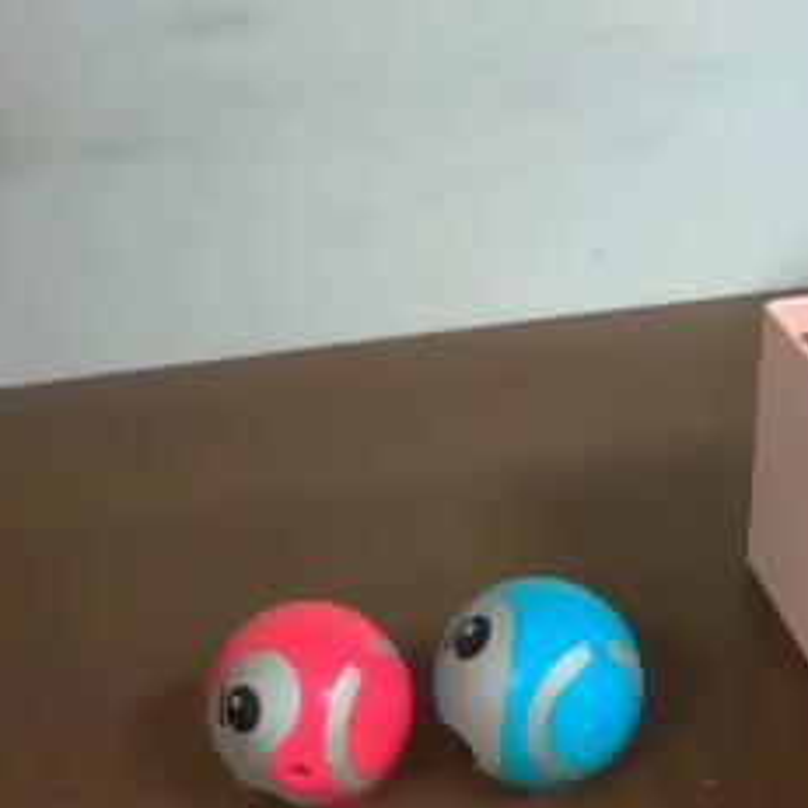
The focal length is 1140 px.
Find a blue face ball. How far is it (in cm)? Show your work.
Position in the image: (536, 666)
Endpoints: (477, 603), (609, 761)
Size in pixels = √((609 - 477)² + (761 - 603)²) = 206 px
Real size ≈ 5.6 cm
Depth = focal length × real size / size in pixels = 1140 × 5.6 / 206 = 31.0 cm
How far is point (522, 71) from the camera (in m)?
0.562
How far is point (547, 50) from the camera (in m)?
0.558
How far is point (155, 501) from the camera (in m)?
0.495
